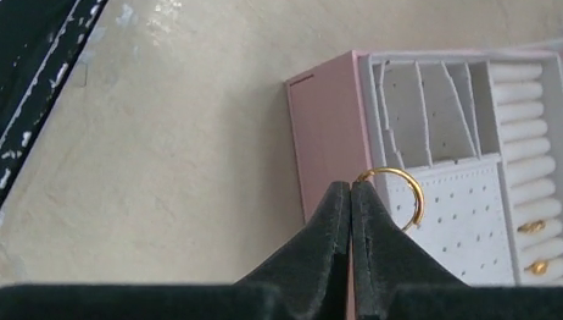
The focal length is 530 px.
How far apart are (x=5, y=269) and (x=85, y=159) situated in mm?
61

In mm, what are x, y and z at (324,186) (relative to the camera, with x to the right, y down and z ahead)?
(26, 15, 305)

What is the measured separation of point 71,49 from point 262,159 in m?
0.119

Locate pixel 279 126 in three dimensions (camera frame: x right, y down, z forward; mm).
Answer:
(0, -21, 333)

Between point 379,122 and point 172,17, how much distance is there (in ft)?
0.438

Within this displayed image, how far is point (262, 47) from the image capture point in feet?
1.092

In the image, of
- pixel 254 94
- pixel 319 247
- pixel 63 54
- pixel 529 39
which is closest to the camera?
pixel 319 247

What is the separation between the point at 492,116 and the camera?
12.34 inches

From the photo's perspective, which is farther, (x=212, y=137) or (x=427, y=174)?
(x=212, y=137)

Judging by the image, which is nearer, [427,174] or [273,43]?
[427,174]

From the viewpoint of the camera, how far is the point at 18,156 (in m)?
0.270

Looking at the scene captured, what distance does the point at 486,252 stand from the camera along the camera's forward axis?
30.3 cm

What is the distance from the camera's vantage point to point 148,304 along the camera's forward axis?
1.39 inches

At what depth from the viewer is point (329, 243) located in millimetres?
97

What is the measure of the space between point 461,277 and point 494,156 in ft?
0.247

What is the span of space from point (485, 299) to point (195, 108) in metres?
0.288

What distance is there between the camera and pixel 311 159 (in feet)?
1.035

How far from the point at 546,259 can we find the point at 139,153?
265 millimetres

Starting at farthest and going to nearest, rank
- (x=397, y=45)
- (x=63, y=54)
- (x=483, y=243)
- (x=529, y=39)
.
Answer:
(x=529, y=39) > (x=397, y=45) > (x=483, y=243) > (x=63, y=54)

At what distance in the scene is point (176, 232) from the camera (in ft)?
0.987

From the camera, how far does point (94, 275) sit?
282mm

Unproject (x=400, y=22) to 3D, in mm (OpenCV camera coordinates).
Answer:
(89, -103, 385)

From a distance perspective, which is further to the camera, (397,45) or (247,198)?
(397,45)
